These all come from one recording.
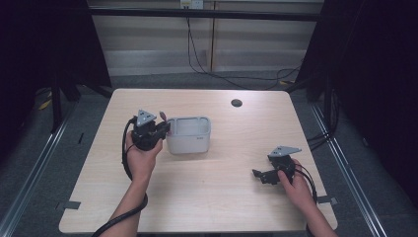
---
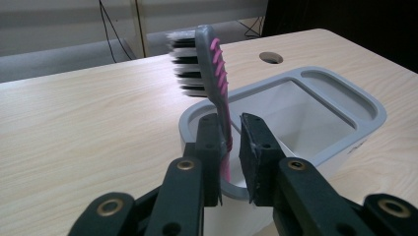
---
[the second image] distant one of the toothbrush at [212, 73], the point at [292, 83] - the point at [292, 83]
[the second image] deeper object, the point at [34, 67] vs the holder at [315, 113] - the point at [34, 67]
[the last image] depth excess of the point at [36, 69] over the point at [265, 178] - 51.1 inches
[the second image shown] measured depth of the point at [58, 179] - 8.7 inches
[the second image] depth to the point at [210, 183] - 3.0 inches
